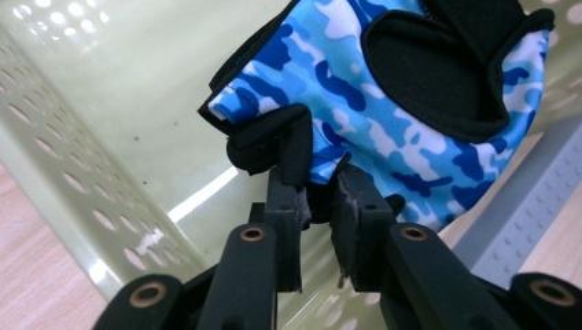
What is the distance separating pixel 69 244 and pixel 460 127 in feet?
0.373

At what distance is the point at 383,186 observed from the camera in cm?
9.1

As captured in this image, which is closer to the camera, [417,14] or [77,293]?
[417,14]

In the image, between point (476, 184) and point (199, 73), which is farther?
point (199, 73)

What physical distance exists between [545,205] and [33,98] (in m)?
0.188

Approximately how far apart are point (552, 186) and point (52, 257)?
0.671 ft

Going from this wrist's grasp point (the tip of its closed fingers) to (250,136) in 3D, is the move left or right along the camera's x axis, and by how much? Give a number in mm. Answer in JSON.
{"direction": "left", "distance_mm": 20}

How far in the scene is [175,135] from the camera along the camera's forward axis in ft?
0.548

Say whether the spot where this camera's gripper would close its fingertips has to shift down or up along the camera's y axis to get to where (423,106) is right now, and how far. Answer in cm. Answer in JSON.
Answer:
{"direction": "up", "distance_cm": 2.5}

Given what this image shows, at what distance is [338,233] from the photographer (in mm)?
85

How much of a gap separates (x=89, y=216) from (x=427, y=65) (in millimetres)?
105

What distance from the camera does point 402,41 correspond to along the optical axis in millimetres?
86

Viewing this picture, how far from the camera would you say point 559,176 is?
90 mm

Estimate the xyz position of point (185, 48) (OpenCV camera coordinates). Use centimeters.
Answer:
(-6.5, -7.2, 18.4)

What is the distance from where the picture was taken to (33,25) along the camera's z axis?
0.580ft

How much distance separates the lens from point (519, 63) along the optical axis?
0.336 ft

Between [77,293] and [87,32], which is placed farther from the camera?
[87,32]

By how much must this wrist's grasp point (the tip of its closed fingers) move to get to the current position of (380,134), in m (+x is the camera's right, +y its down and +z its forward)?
(0.019, -0.017, -0.020)

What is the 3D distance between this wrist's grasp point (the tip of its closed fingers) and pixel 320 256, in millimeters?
59

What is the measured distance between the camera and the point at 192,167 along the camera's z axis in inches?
6.42

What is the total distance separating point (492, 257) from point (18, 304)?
192 mm

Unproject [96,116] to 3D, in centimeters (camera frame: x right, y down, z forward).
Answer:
(-10.8, -2.7, 16.5)

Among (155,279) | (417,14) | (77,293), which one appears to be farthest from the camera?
(77,293)

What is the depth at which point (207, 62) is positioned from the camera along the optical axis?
0.600ft

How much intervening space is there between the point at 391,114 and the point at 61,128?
0.128 m

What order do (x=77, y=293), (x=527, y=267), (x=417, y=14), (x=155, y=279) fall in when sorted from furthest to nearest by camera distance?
(x=527, y=267), (x=77, y=293), (x=417, y=14), (x=155, y=279)

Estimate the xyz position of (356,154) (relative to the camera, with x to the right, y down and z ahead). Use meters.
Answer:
(0.020, -0.003, 0.091)
